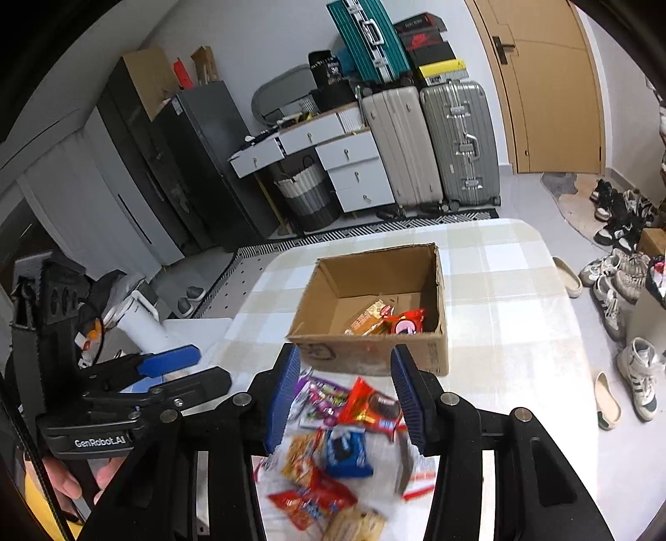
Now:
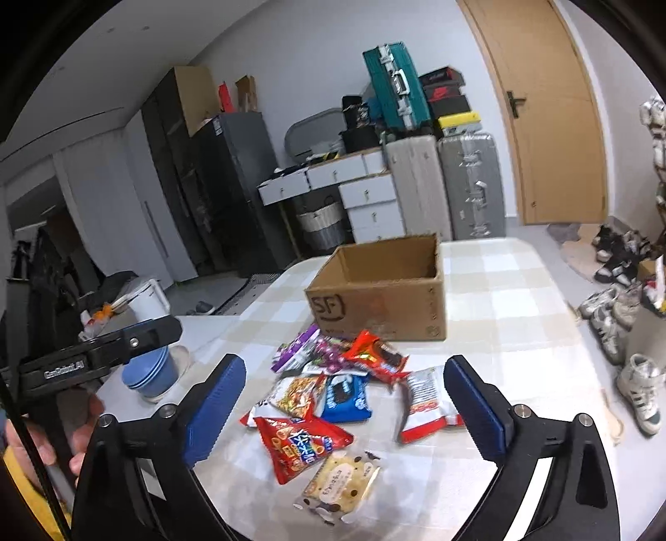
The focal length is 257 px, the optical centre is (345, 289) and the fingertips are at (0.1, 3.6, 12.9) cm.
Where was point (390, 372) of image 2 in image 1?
[388, 429]
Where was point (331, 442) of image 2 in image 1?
[338, 504]
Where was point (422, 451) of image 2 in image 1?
[422, 504]
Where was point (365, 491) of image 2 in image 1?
out of view
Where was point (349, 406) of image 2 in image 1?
[351, 464]
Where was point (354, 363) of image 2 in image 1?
[351, 424]
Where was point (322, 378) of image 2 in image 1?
[320, 433]
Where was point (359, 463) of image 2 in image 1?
[365, 519]
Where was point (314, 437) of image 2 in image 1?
[322, 503]
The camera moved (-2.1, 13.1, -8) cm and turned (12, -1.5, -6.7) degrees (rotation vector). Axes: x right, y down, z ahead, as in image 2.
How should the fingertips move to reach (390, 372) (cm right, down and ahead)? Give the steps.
Match in image 1: (388, 429)
Lens distortion: too large to triangulate
Estimated depth ≈ 32.6 cm
Right of the camera ≈ 6.0 cm
Down from the camera ≈ 11.2 cm
From the fingertips = (right, down, depth) − fingertips = (6.0, 11.2, 32.6) − (0.1, 3.6, 12.9) = (5.9, 7.6, 19.7) cm
Between the fingers? no
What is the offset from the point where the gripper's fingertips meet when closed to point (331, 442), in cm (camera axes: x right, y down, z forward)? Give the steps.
Match in image 1: (338, 504)
Lens distortion: too large to triangulate
Estimated depth ≈ 25.1 cm
Right of the camera ≈ -1.5 cm
Down from the camera ≈ 17.3 cm
From the fingertips = (right, down, depth) − fingertips = (-1.5, 17.3, 25.1) − (0.1, 3.6, 12.9) = (-1.6, 13.7, 12.2) cm
Between the fingers? no
